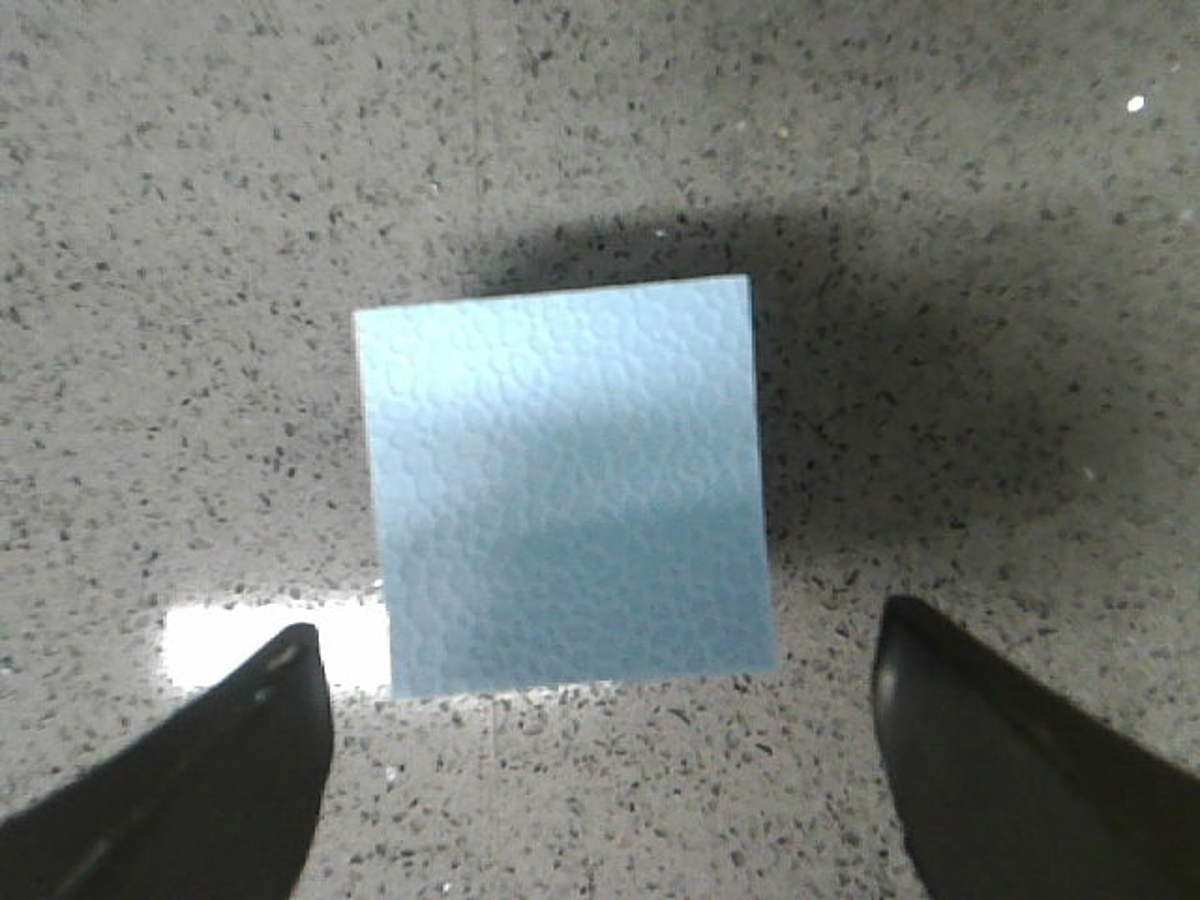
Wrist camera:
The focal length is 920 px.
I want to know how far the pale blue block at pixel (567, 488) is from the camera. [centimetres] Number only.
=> 14.2
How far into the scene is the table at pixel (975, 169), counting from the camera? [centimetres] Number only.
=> 19.4
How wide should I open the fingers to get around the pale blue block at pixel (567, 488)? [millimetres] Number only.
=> 60
